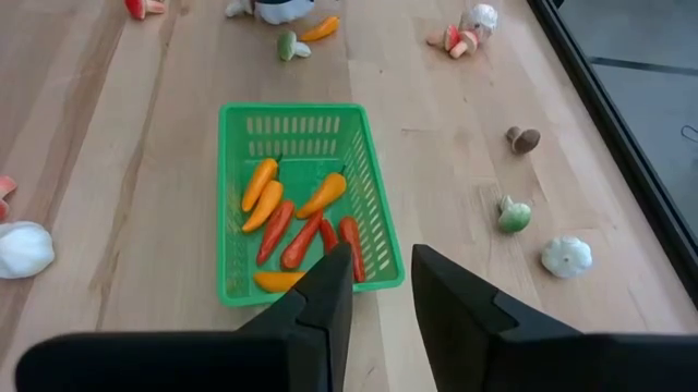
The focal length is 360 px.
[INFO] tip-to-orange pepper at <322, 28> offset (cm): 4.5 to the left, 9.6 up and 34.9 forward
